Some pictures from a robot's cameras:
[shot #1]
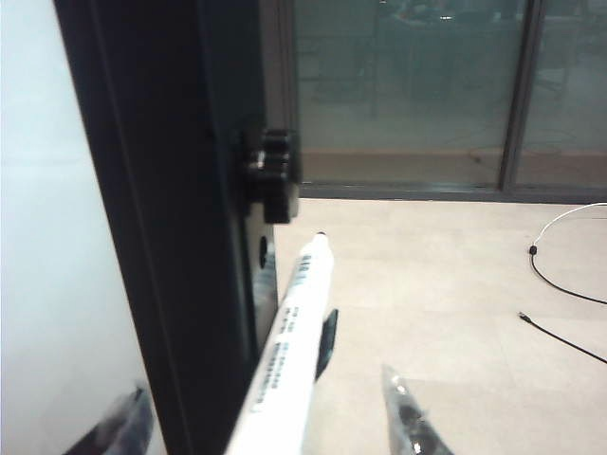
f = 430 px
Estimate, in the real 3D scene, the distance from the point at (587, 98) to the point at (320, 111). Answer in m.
1.052
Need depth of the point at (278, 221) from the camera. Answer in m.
0.101
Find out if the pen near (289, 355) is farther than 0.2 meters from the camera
No
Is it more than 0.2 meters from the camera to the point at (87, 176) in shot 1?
No
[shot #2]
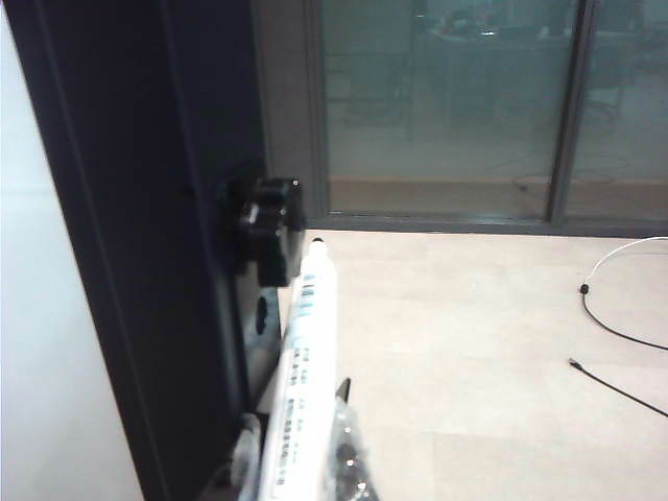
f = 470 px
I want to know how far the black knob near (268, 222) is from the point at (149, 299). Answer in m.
0.026
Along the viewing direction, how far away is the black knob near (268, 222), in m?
0.089
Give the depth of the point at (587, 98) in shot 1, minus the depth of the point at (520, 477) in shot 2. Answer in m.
0.678
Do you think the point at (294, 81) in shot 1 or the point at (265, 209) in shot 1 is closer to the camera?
point at (265, 209) in shot 1
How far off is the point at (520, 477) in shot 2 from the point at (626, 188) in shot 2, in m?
1.276
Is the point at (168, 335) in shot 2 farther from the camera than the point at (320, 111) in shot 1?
No
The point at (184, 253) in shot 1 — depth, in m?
0.095
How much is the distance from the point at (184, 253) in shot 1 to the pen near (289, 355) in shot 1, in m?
0.038
